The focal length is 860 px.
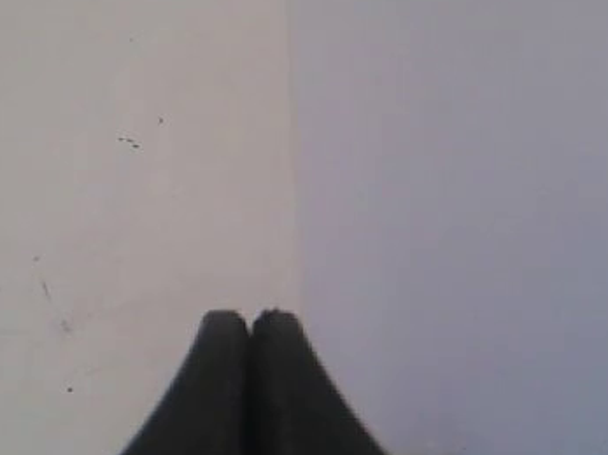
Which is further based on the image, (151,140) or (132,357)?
(151,140)

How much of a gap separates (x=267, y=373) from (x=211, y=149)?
0.206 metres

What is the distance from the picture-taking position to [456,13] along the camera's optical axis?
0.361 m

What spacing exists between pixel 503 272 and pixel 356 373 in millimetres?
59

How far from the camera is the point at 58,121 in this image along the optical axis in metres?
0.303

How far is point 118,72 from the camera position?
12.71 inches

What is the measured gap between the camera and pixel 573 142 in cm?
31.4

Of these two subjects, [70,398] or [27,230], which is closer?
[70,398]

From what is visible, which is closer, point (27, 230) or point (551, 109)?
point (27, 230)

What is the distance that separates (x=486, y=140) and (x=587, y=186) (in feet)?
0.120

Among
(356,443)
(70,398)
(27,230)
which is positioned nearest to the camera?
(356,443)

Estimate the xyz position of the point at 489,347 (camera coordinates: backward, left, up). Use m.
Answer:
(-0.256, -0.053, -0.034)

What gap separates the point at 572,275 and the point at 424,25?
0.130 metres

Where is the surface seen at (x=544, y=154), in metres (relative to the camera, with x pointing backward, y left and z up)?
(-0.309, -0.083, 0.026)

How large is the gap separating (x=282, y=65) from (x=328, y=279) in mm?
103

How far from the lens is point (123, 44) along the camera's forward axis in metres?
0.334

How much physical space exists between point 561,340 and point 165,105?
0.154 meters

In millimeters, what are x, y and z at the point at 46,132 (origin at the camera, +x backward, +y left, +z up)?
(-300, 92, 34)

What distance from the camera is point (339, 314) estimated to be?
0.850 ft

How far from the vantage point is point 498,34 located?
0.353 m

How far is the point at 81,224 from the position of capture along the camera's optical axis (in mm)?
274

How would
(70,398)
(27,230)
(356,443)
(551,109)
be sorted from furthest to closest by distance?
1. (551,109)
2. (27,230)
3. (70,398)
4. (356,443)

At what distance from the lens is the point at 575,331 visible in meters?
0.261
